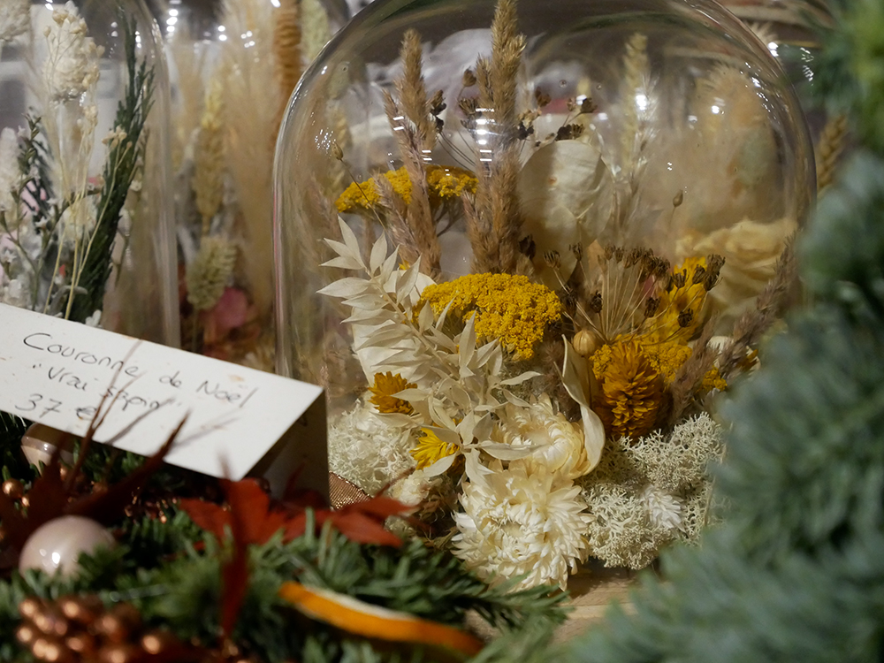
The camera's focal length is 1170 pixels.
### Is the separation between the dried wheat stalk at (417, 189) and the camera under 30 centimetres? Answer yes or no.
No

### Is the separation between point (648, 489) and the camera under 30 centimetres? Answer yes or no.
No

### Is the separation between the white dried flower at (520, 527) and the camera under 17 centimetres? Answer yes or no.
No

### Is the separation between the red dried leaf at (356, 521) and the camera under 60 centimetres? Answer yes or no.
Yes

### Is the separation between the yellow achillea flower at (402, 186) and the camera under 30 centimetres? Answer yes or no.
No

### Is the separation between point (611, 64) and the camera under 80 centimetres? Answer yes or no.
Yes

